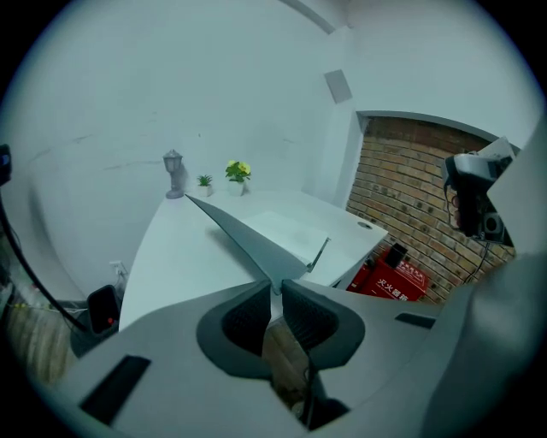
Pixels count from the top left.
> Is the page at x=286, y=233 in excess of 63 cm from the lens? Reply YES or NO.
NO
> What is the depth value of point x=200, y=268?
about 19.2 cm
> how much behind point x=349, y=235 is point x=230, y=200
about 13.1 cm
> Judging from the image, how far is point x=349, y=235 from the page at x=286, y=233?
about 21.2 cm
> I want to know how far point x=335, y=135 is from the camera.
about 75.9 cm
